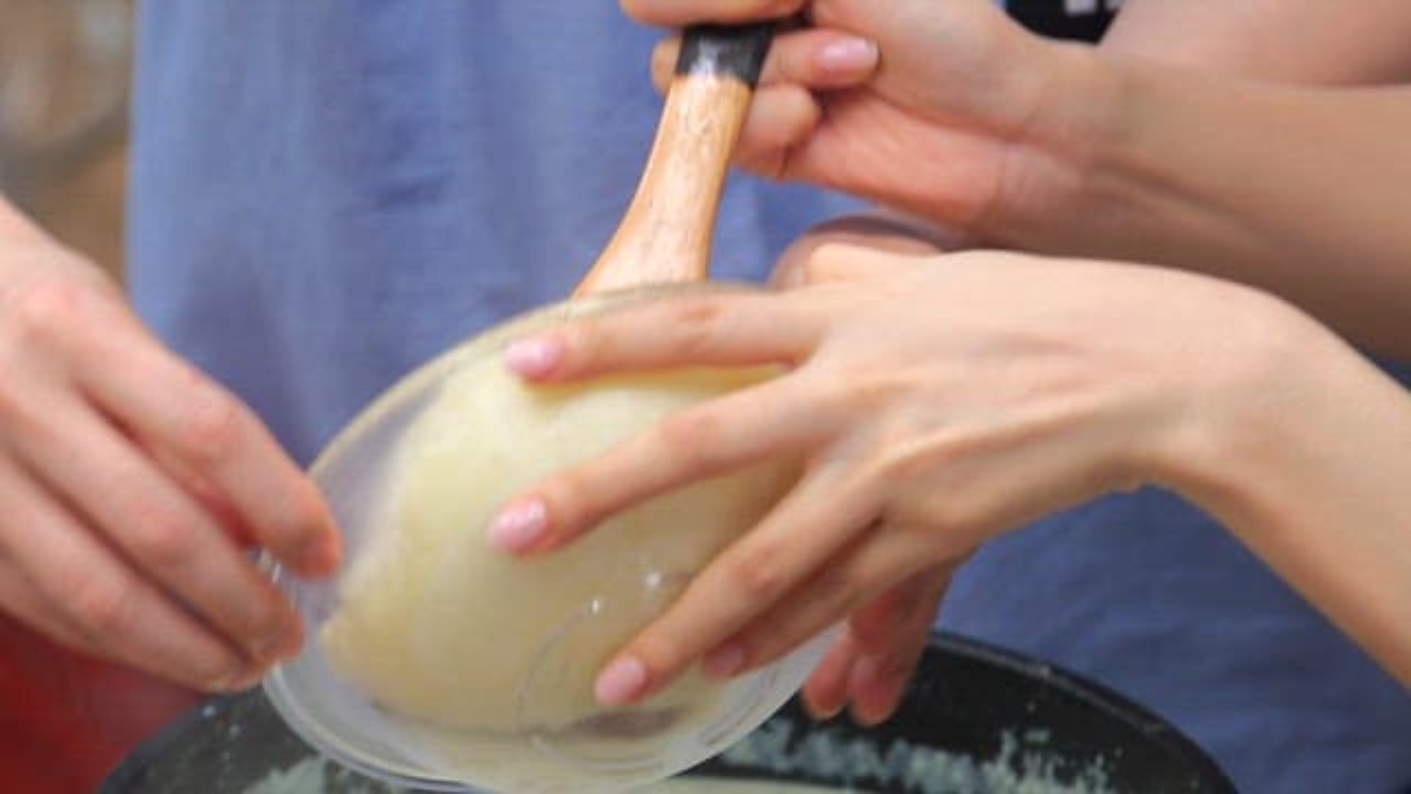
Is the mashed potato dough near column 536, row 607 at a shallower depth than the spot at pixel column 847, row 29? (yes/no) -> Yes
Find how much deeper the spot at pixel column 953, row 38 is than the spot at pixel column 739, row 451 in this image. (Unit: centimetres) Leave out the unit. -> 12.9
please estimate depth for the wooden handle
(Unit: centimetres) Leave out the unit. -> 78.5
Give the depth of the spot at pixel column 102, row 307 relative to the camera. (Unit: centimetres) Leave out the unit. -> 71.1
Taking depth into account, what's the distance between the spot at pixel column 102, row 307 and the wooden handle near column 686, row 164 (centimetres)? Leave out the unit. -> 14.9
